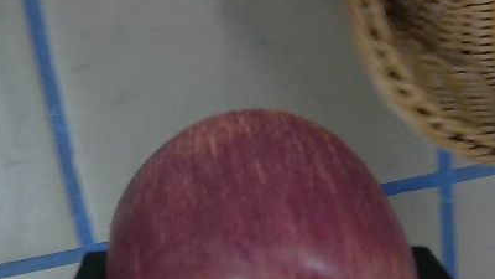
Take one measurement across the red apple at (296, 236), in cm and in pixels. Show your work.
True size ≈ 7.1 cm
Edges: (110, 236), (404, 236)
Apparent size = 404 - 110 = 294 px
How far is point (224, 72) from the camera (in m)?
0.350
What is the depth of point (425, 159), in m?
0.377
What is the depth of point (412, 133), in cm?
37.2
